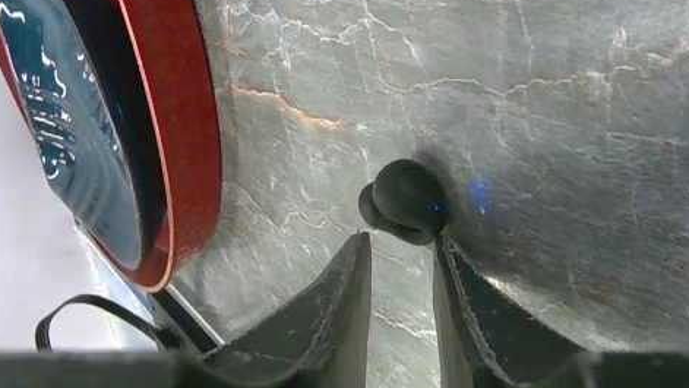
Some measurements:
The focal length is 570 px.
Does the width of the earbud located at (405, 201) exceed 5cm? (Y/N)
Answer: N
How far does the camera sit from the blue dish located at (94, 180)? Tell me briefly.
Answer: In camera coordinates, the blue dish located at (94, 180) has a depth of 34.0cm.
